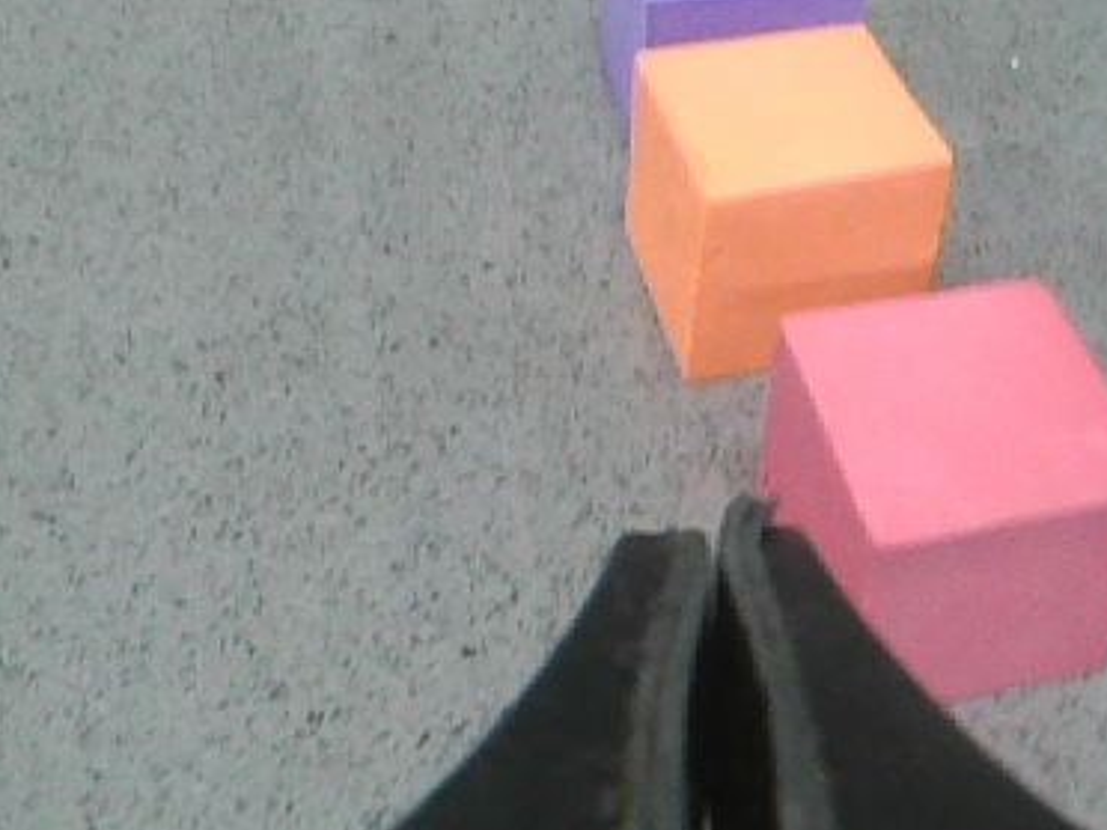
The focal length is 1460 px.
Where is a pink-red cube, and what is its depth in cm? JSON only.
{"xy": [959, 477], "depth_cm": 26.3}
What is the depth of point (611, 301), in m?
0.378
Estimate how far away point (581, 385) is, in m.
0.356
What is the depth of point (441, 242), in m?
0.392
